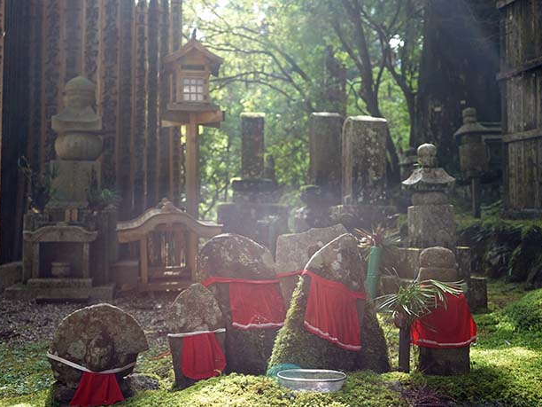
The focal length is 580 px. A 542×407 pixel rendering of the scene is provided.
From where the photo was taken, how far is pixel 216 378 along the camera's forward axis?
3984mm

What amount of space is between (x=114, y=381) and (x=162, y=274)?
6033 millimetres

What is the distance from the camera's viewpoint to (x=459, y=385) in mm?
3924

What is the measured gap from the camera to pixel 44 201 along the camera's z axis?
32.4ft

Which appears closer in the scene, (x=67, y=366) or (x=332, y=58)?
(x=67, y=366)

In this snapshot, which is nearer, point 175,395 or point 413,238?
point 175,395

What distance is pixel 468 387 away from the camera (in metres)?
3.90

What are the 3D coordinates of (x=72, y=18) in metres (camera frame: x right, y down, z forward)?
(-3.90, -3.63, 11.47)

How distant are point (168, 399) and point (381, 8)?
15996 millimetres

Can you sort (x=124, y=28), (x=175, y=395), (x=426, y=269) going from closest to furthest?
1. (x=175, y=395)
2. (x=426, y=269)
3. (x=124, y=28)

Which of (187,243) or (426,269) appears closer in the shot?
(426,269)

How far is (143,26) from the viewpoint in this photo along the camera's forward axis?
11810mm

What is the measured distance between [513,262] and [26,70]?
9.53 metres

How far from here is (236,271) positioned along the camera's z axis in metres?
4.61

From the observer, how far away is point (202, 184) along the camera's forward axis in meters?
30.5

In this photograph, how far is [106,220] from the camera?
31.5 feet

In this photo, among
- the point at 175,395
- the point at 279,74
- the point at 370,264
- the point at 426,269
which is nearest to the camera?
the point at 175,395

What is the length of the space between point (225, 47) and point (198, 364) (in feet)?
63.9

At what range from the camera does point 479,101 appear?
14.9 meters

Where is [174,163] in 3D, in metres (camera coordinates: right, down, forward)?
(-1.97, -0.82, 11.96)

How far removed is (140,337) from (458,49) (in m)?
13.5

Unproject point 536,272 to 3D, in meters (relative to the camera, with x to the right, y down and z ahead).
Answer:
(3.97, 1.04, 8.66)

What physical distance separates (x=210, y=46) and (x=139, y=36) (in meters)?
8.93
